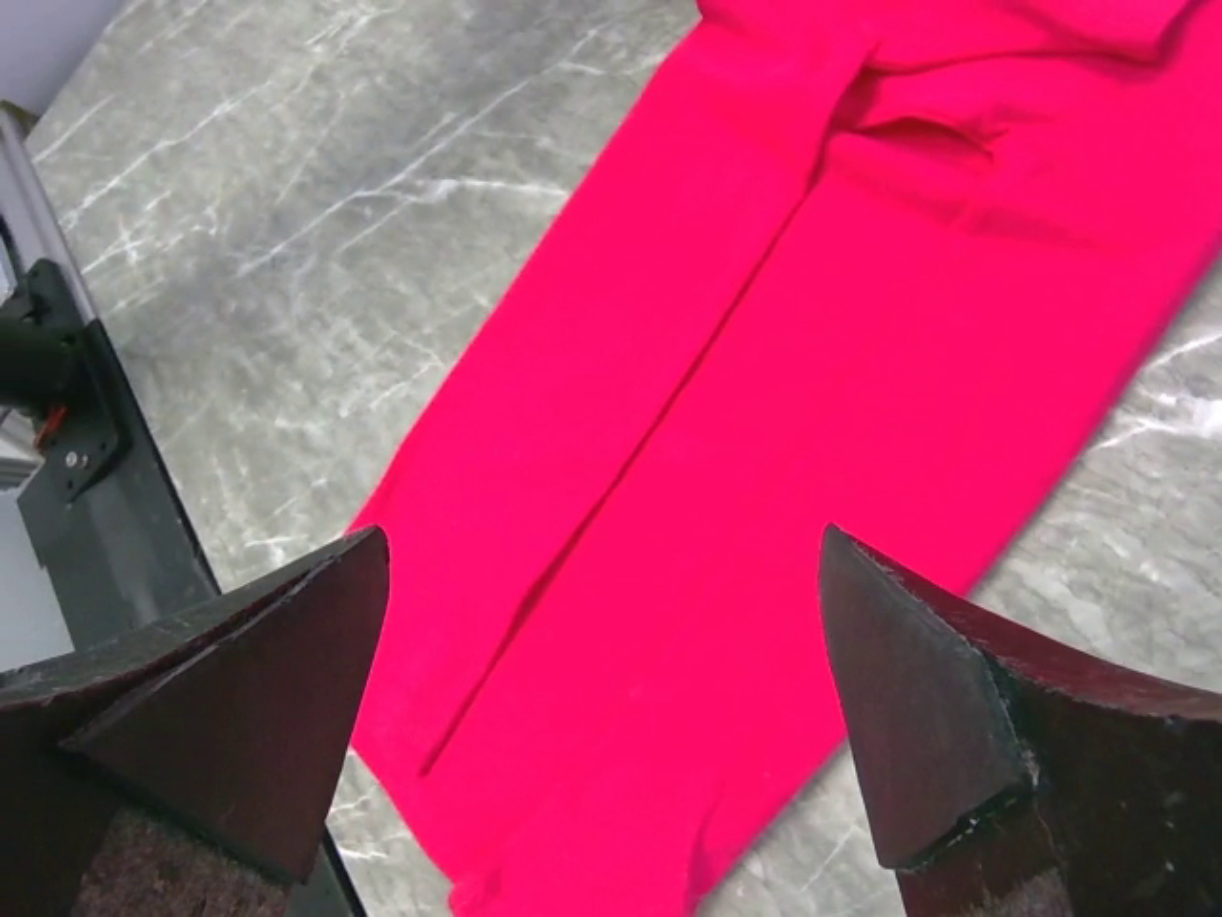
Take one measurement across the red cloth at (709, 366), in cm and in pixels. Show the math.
Actual span ~ 25.5 cm
Edge pixels: (539, 249), (990, 561)
Span in pixels = sqrt((990 - 539)**2 + (561 - 249)**2) = 548 px
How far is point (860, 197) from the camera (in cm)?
32.3
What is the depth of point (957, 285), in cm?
30.2
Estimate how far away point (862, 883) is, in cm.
28.6
